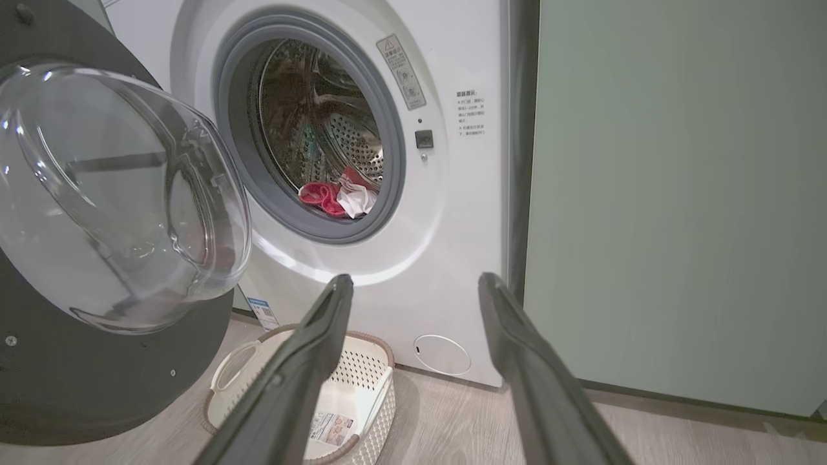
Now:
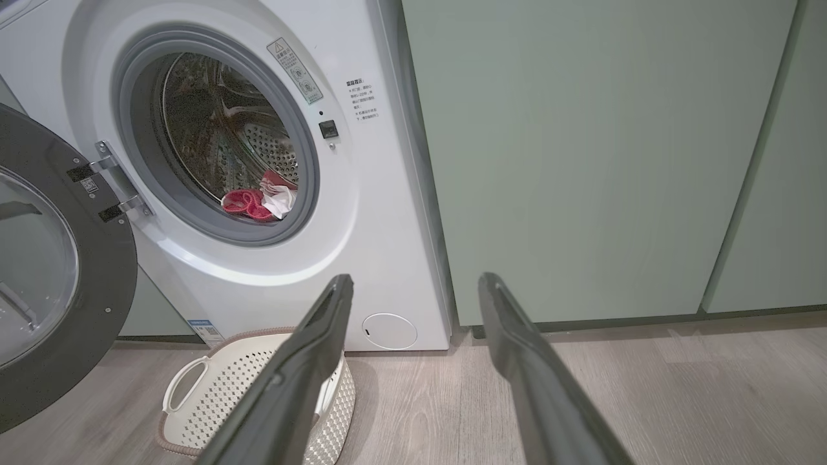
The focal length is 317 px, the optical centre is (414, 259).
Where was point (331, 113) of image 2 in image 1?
[430, 123]
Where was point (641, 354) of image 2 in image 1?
[726, 445]
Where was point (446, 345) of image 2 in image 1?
[498, 382]
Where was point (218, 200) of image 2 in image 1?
[296, 188]
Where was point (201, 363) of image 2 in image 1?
[253, 346]
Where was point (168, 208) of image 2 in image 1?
[247, 188]
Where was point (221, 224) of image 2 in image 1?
[294, 213]
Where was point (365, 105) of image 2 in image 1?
[472, 120]
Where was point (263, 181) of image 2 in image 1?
[343, 177]
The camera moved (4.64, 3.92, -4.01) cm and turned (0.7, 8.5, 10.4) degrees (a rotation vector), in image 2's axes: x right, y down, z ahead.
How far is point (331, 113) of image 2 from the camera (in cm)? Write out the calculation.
Match in image 1: (430, 123)
Lens distortion: small
Without the rotation = (430, 123) rotated by (-0.7, -8.5, -10.4) degrees = (359, 130)
Shift in x = 359 - 331 = 28 px
Pixels from centre = 359 - 414 = -55 px
Depth = (focal length * move right - pixels from centre * move ahead) / shift = (317 * 4.64 - (-55) * (-4.01)) / 28 = (1470.88 - 220.55) / 28 = 1250.33 / 28 = 44.7 cm
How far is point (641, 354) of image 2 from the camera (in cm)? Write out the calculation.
Match in image 1: (726, 445)
Lens distortion: too large to triangulate
Estimated depth ~ 60.5 cm
